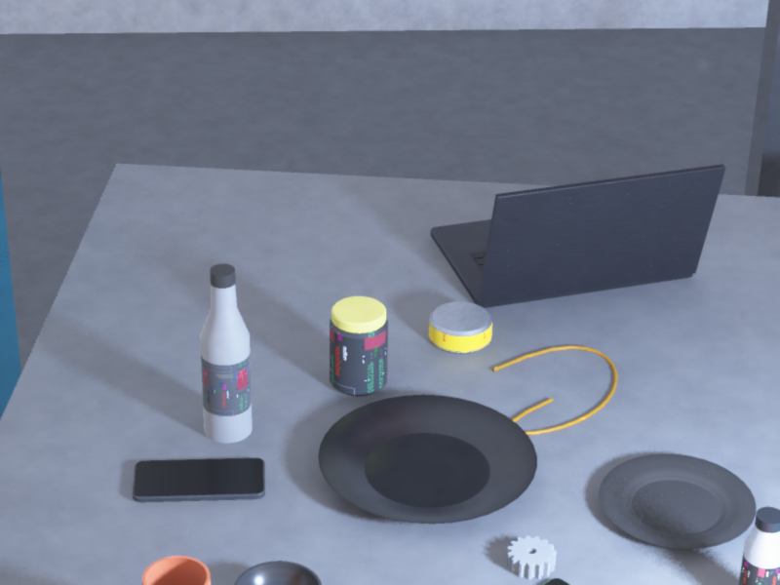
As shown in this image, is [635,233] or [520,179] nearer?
[635,233]

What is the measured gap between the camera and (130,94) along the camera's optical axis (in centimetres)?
529.8

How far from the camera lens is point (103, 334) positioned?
254.7 centimetres

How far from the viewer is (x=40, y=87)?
5.328 m

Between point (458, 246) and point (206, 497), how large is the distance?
2.229 feet

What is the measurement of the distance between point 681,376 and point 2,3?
3607mm

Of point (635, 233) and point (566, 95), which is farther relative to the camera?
point (566, 95)

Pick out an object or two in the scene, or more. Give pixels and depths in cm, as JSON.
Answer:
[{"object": "laptop", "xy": [584, 237], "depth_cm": 257.3}, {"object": "can", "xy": [460, 328], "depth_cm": 250.9}]

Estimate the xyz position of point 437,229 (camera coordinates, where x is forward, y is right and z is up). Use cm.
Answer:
(278.7, 7.0, 9.3)

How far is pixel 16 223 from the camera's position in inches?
182.90

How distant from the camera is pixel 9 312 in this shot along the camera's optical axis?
3298mm

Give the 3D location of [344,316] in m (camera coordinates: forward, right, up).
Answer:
(2.385, -0.057, -0.030)

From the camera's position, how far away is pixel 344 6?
5.664m

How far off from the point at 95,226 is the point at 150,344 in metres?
0.344

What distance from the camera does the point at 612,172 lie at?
194.20 inches

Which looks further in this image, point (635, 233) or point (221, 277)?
point (635, 233)

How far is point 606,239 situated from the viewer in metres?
2.589

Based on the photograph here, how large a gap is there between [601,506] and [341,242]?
0.707 metres
